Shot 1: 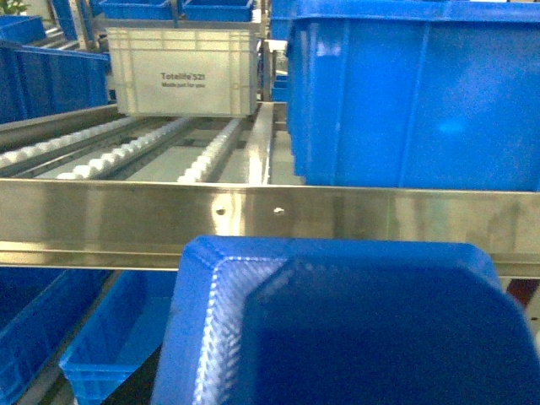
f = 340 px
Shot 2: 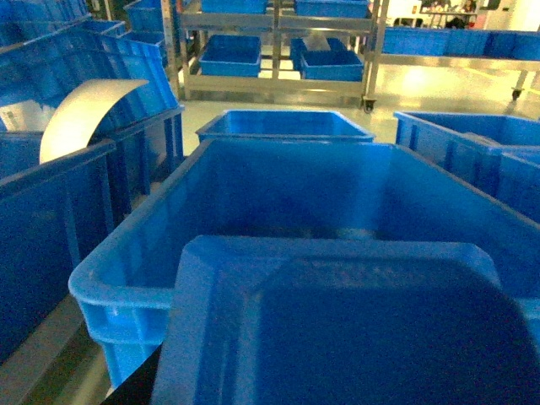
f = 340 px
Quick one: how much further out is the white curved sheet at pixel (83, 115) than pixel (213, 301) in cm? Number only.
40.5
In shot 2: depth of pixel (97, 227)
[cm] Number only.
50.0
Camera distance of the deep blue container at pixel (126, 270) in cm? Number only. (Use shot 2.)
22.2
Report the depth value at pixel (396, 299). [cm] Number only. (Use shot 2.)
6.5
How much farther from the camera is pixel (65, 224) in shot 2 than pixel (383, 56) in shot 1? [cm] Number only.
13.1
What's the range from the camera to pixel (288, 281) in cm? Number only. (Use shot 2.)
6.8
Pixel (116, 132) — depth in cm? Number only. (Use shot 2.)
55.7
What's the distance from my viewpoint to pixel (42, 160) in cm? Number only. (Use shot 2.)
49.7
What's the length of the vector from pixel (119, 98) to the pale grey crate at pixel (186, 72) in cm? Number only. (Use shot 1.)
19.6
